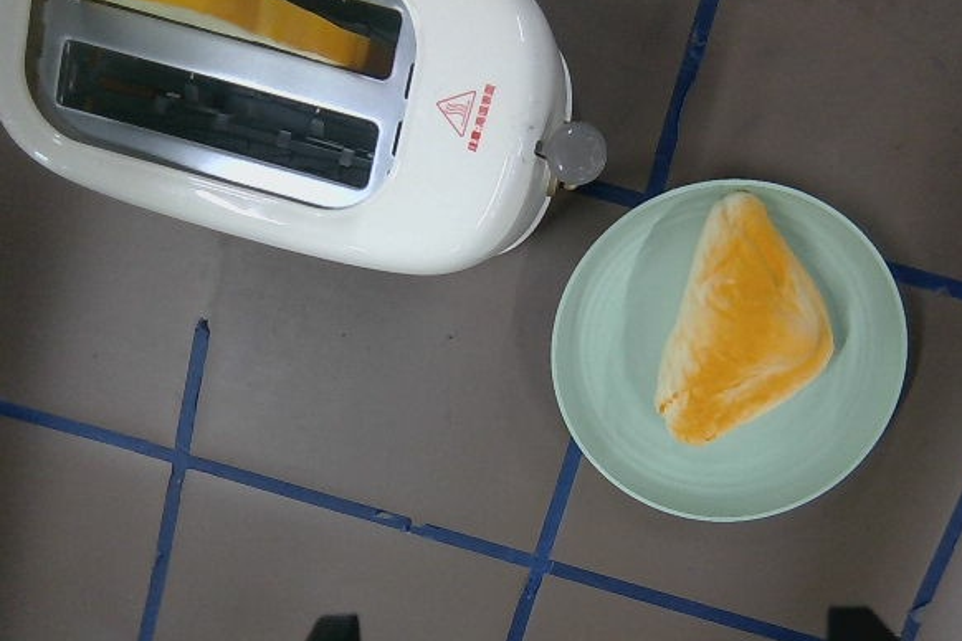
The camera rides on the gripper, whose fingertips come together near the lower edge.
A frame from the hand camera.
Using the gripper's own axes, the move from the fingertips to the toaster is 5.7 cm to the left, 11.7 cm up and 14.5 cm forward.
